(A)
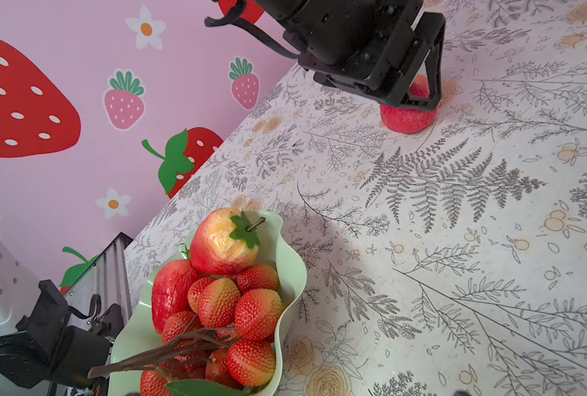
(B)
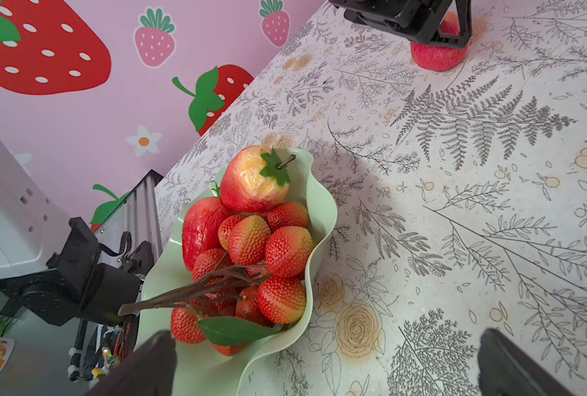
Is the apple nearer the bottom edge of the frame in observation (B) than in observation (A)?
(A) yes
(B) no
B
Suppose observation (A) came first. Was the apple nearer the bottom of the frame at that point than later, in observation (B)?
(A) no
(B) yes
B
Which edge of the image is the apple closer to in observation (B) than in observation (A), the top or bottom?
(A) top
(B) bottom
A
